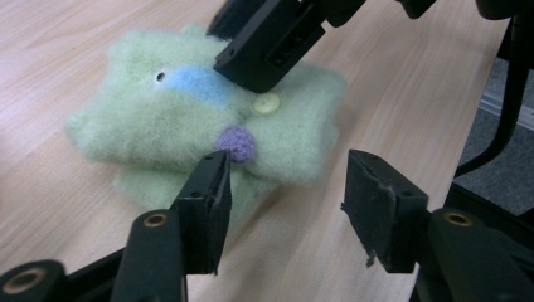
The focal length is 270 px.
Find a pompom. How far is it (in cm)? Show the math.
Position in the image: (236, 142)
Opposite edges: (222, 132), (254, 154)
Size in the image = sqrt((254 - 222)^2 + (154 - 132)^2) = 39 px
Physical size: about 1.3 cm
Distance = focal length * physical size / size in the image = 270 * 1.3 / 39 = 9.0 cm
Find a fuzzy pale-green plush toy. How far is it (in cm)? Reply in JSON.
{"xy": [156, 118], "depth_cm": 9.3}
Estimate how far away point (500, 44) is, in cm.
19.5
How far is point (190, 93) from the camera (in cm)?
9.7
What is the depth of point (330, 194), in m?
0.14
